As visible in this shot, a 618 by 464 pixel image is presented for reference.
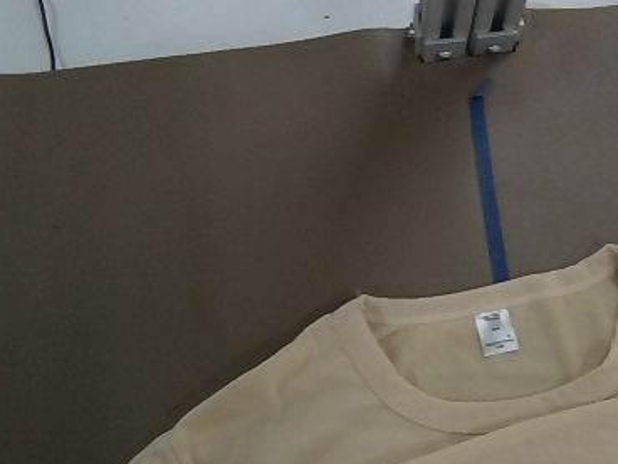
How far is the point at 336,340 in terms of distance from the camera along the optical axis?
0.46 meters

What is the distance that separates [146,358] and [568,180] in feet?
0.93

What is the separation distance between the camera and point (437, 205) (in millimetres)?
486

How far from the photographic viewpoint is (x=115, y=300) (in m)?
0.48

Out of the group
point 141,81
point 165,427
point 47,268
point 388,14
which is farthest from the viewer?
point 388,14

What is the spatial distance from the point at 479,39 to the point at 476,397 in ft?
0.74

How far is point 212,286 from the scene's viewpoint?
482 millimetres

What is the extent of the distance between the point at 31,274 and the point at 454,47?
306 millimetres

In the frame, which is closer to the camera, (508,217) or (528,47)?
(508,217)

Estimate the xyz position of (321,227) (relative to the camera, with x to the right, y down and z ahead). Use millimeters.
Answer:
(8, -3, 488)

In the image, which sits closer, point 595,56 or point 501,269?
point 501,269

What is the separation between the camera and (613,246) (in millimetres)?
464

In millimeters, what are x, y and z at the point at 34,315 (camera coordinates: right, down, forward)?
(-170, 52, 487)

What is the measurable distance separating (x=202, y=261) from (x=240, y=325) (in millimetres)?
49

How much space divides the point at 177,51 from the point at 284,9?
0.10 m

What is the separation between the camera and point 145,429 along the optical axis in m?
0.46

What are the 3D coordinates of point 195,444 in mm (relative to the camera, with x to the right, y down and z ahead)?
(-66, 123, 449)

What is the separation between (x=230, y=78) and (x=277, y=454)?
0.821ft

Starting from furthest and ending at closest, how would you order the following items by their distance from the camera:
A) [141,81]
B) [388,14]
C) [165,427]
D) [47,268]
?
[388,14] > [141,81] > [47,268] > [165,427]

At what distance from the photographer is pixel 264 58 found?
1.750 ft

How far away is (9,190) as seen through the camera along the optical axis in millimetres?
518

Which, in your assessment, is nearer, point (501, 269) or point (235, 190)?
point (501, 269)

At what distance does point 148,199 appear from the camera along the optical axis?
506 mm
